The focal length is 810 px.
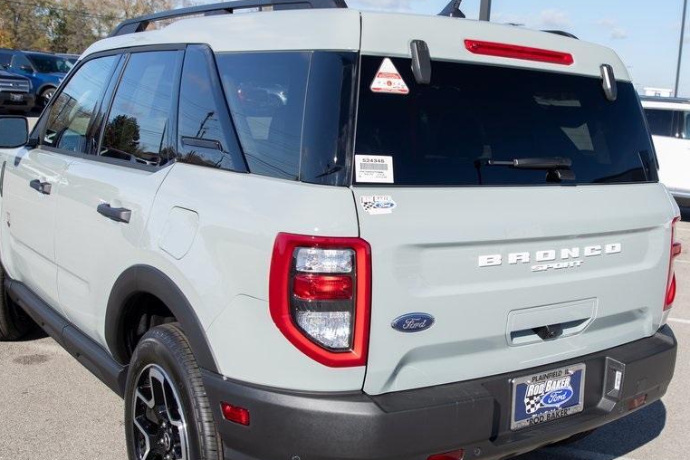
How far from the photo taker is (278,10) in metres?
3.20

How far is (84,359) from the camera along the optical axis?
12.3 feet

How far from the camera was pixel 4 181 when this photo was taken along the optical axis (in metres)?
4.81

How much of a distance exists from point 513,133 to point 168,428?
1.67m

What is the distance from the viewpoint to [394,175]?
259 centimetres

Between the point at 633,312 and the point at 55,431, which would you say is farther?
the point at 55,431

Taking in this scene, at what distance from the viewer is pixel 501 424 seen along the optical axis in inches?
107

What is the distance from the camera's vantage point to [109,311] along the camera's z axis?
3370mm

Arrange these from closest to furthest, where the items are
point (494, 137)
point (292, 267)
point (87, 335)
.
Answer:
point (292, 267) < point (494, 137) < point (87, 335)

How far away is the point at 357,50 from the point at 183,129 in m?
0.89

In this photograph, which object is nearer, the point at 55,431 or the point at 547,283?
the point at 547,283

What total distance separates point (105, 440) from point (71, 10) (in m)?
77.5

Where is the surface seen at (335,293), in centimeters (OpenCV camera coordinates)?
(-3, 19, 243)

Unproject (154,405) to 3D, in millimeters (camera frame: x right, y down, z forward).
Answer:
(-710, 654, 3039)

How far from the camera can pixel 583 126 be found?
128 inches

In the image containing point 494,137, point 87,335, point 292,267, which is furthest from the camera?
point 87,335

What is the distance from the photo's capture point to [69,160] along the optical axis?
3991 millimetres

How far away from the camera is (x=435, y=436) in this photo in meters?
2.53

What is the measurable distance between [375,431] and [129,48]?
229 centimetres

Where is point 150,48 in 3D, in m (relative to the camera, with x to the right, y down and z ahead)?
(-0.85, -0.79, 3.61)

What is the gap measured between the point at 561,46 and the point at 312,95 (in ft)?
3.89

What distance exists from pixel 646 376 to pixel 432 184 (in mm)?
1259

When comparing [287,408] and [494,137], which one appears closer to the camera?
[287,408]
